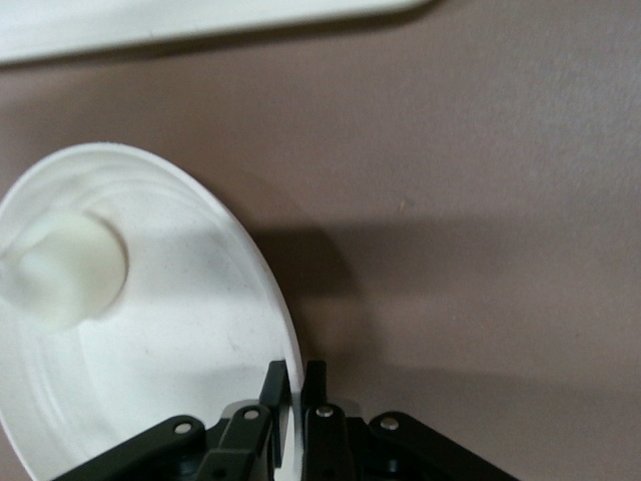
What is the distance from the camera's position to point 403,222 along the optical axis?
0.146 metres

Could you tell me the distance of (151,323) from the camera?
195 mm

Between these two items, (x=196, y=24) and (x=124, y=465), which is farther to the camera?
(x=196, y=24)

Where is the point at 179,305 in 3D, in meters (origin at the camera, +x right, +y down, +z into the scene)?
(-0.069, 0.031, 0.187)

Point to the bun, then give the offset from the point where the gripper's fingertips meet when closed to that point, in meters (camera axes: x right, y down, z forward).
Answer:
[64,268], offset (-0.111, -0.047, 0.017)

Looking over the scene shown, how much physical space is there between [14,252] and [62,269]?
0.087ft

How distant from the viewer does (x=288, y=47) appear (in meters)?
0.152

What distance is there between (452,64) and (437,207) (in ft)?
0.163

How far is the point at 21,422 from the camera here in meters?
0.203

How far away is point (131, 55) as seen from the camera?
0.180 metres

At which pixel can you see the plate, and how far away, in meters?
(179, 350), 0.191 meters

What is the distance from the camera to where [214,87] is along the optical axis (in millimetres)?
167

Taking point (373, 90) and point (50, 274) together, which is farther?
point (50, 274)

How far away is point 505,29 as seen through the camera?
12.6 cm

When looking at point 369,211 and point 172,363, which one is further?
point 172,363

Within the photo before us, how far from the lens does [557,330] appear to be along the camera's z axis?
133 millimetres

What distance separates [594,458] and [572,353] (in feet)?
0.126

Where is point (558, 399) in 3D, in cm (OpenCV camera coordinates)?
(8.3, 5.6, 13.6)

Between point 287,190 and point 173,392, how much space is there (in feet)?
0.395
